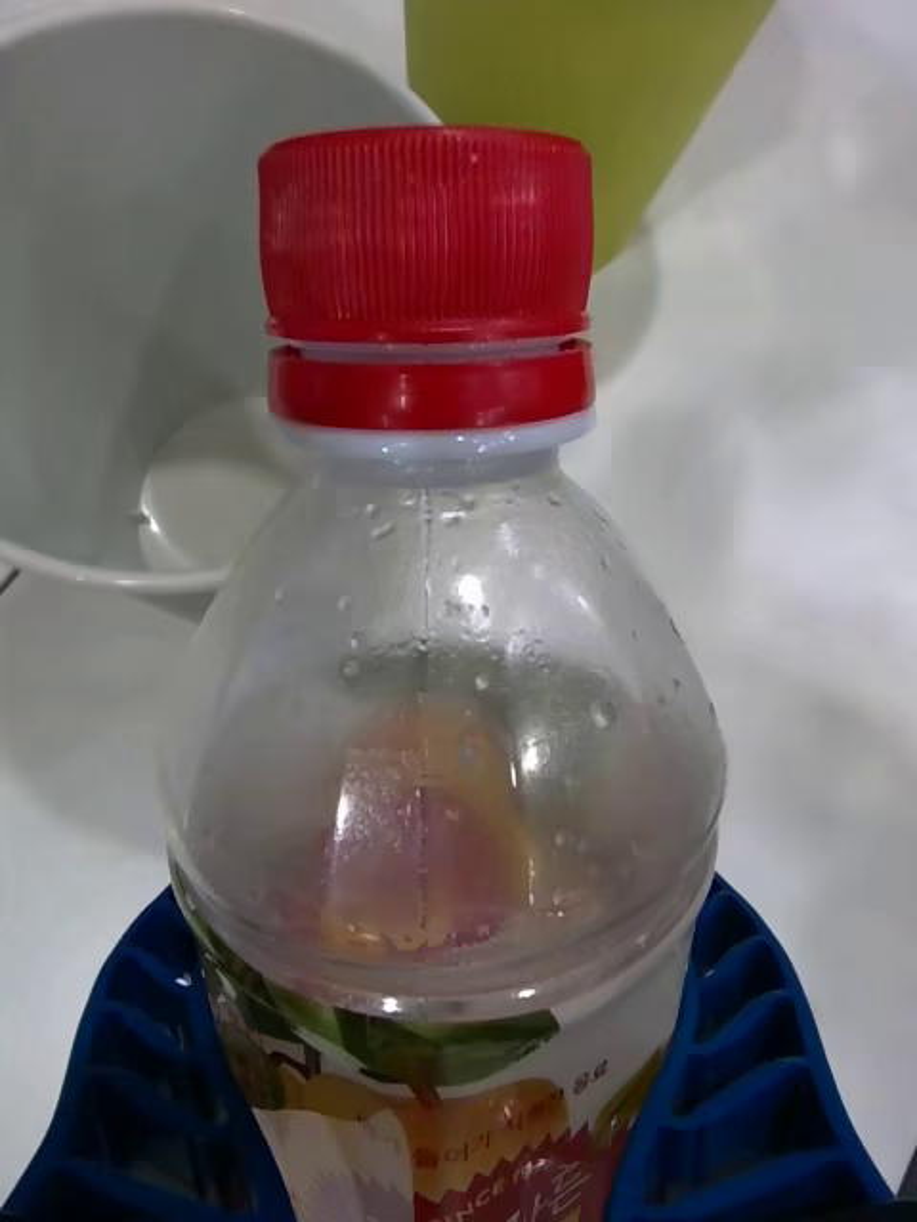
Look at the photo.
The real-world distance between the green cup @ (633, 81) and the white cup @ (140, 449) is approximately 30.7 cm.
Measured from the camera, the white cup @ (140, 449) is 41.9 cm away.
